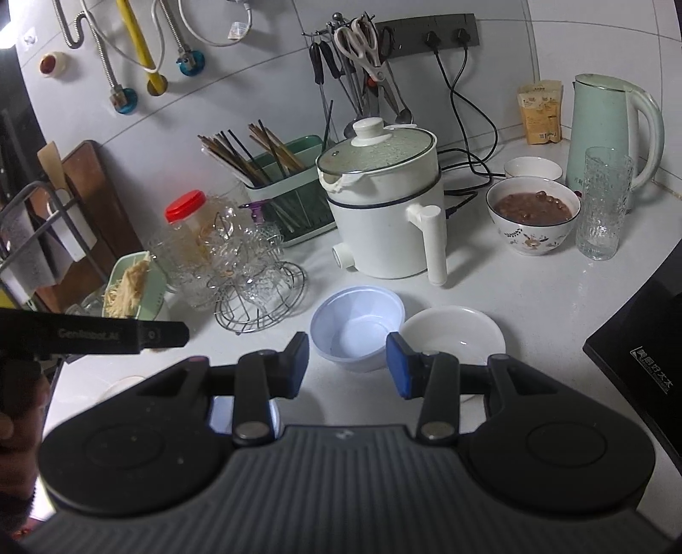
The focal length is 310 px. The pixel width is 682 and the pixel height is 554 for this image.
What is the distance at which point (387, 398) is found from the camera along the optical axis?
327mm

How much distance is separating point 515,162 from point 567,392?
59.4 centimetres

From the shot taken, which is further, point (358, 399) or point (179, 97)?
point (179, 97)

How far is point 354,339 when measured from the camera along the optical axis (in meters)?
0.407

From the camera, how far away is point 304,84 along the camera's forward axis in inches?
22.39

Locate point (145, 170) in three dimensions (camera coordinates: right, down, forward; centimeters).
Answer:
(-42.6, -19.4, 55.7)

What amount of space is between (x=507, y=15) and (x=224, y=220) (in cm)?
85.8

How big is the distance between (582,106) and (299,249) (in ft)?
1.973

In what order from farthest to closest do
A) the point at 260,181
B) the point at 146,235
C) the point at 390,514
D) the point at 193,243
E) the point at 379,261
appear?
the point at 146,235, the point at 260,181, the point at 193,243, the point at 379,261, the point at 390,514

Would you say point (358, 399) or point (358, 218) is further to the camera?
point (358, 218)

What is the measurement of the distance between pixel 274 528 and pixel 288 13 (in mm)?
702

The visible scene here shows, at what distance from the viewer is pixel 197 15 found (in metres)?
0.421

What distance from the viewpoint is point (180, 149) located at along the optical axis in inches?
22.09

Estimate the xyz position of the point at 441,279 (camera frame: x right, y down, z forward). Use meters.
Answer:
(0.128, 0.024, 0.408)

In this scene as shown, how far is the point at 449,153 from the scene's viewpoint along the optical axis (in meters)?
0.729

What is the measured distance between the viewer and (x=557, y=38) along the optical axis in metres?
0.533

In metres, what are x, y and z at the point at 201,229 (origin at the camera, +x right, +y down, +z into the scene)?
(-0.265, -0.060, 0.541)

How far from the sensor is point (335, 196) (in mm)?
419

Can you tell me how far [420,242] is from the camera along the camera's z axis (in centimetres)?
43.3

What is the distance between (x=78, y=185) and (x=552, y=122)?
1188 millimetres

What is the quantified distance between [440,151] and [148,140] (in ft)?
2.200

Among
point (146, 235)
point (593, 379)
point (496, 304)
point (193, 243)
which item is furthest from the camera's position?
point (146, 235)
